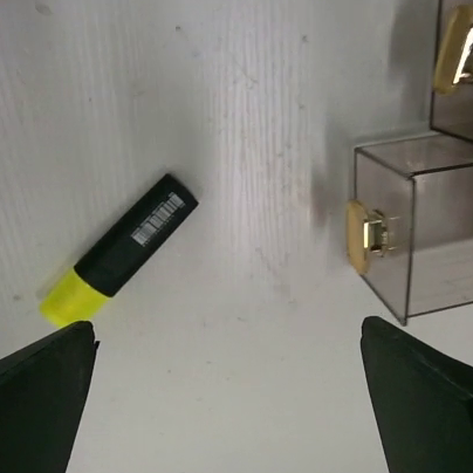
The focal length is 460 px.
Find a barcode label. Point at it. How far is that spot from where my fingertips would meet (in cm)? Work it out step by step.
Where the fingertips would meet: pixel (227, 329), depth ≈ 14.9 cm
Barcode label: pixel (164, 212), depth ≈ 24.4 cm
Ahead = object depth − fingertip depth = 24.4 − 14.9 = 9.5 cm
Right of the fingertips ≈ -3.6 cm
Down from the fingertips ≈ -4.9 cm
Total distance = √(ahead² + right² + down²) = √(9.5² + (-3.6)² + (-4.9)²) = 11.3 cm
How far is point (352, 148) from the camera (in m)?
0.26
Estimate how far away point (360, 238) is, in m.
0.24
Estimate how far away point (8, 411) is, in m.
0.10
